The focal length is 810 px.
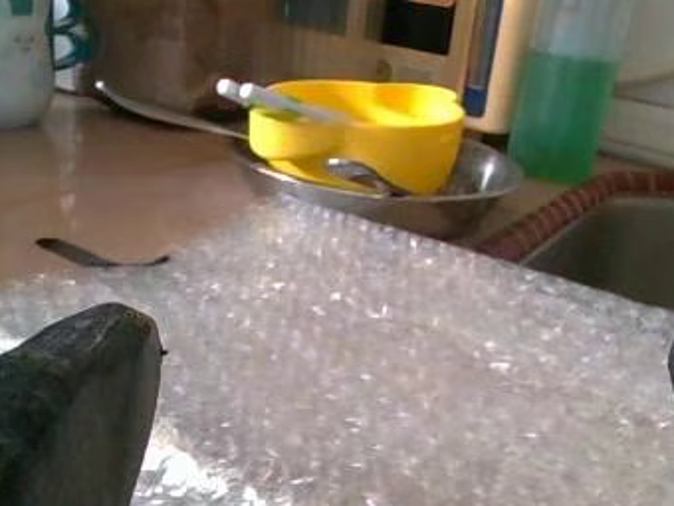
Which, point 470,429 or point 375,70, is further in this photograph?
point 375,70

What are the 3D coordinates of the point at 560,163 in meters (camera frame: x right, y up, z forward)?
(0.152, 0.060, 0.543)

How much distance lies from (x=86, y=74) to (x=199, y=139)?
0.105 meters

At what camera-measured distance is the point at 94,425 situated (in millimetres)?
78

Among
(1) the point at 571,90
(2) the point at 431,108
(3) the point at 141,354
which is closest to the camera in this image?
(3) the point at 141,354

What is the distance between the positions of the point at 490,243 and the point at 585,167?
16.1 cm

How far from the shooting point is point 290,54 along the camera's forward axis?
61.9 centimetres

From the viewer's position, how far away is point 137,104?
56.2 cm

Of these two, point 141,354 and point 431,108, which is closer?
point 141,354

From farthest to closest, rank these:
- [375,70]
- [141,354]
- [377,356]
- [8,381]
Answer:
[375,70], [377,356], [141,354], [8,381]

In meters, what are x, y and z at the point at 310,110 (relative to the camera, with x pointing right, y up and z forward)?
(-0.012, 0.066, 0.372)

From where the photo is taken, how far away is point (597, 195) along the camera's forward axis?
0.558m

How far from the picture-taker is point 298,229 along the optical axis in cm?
35.8

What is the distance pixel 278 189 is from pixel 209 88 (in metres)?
0.199

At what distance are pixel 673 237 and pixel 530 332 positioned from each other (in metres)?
0.372

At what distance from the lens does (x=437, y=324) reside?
277 mm

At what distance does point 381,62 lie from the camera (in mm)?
601

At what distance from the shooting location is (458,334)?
272 millimetres

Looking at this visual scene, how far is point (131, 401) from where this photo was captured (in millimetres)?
91

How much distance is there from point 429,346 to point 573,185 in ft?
1.075

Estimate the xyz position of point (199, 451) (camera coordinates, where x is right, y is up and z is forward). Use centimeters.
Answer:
(-3.6, -5.3, 21.0)

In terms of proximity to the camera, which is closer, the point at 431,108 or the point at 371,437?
the point at 371,437

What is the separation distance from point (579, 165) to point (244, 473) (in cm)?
41.0
